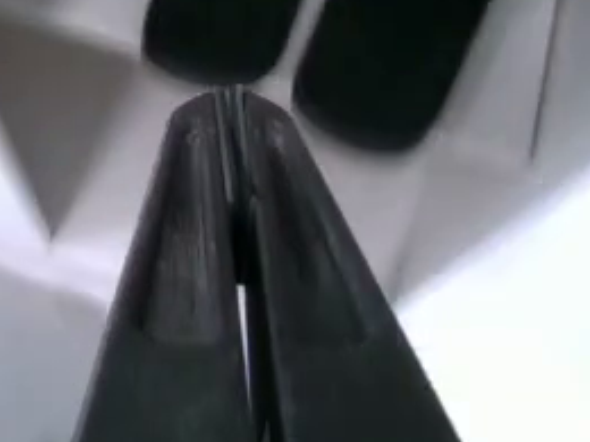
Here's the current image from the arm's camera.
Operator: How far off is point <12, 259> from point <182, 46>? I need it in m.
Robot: 0.427 m.
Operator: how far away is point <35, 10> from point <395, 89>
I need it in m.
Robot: 0.211 m.
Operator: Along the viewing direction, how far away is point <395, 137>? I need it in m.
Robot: 0.389 m.
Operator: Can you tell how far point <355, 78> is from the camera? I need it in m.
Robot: 0.392 m.
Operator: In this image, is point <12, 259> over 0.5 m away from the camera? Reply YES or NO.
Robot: YES.
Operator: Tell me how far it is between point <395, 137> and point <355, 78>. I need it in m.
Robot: 0.037 m.
